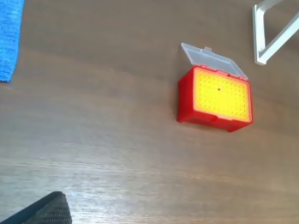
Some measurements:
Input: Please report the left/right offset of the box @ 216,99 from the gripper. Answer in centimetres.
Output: 3.1 centimetres to the right.
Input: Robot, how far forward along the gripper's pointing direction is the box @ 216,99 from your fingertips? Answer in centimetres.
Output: 36.0 centimetres.
